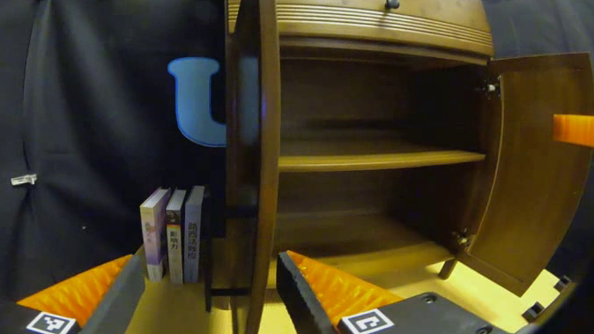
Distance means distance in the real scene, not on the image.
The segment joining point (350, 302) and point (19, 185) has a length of 38 in.
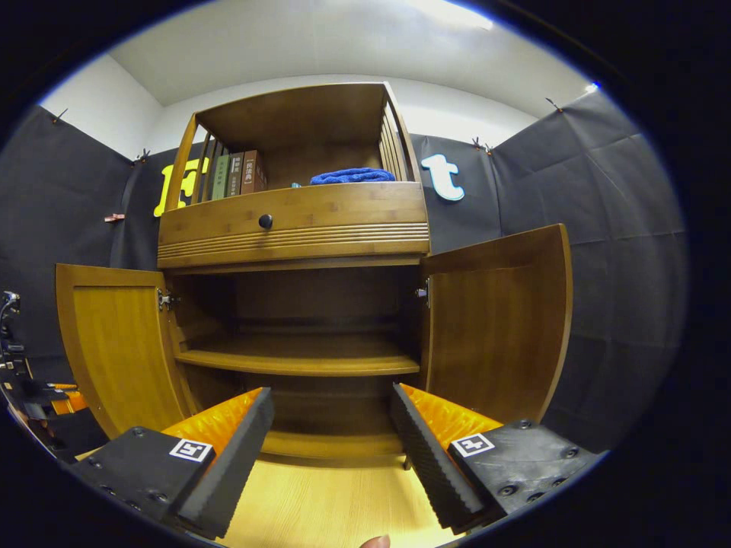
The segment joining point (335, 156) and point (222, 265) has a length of 26 in.
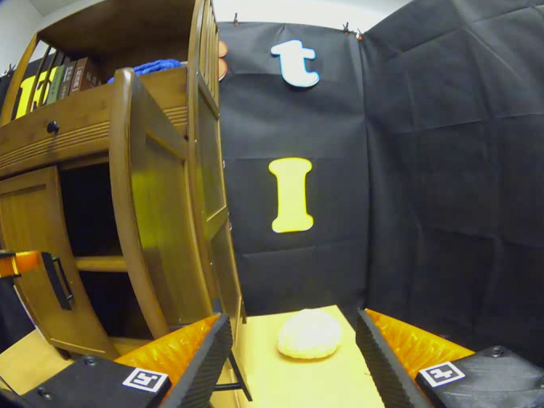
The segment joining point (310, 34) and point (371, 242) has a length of 45 in.
